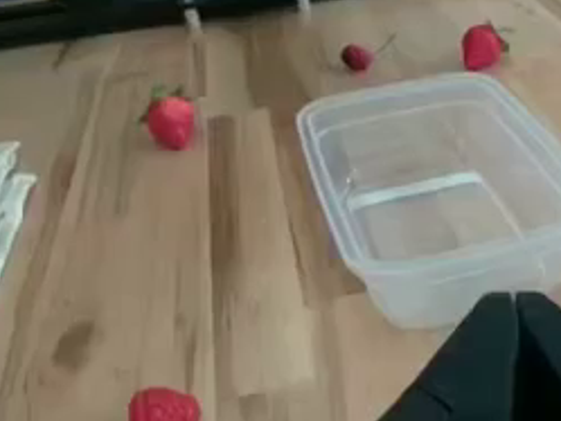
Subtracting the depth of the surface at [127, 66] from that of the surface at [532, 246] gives -38.1 cm.
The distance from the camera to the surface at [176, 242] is 44.0 cm.
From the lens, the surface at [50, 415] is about 34.8 cm away.
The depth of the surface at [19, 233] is 47.9 cm.
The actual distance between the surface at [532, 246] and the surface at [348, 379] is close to 10.1 cm.
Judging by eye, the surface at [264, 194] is 46.7 cm from the camera.
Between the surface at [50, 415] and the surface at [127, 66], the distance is 39.6 cm.
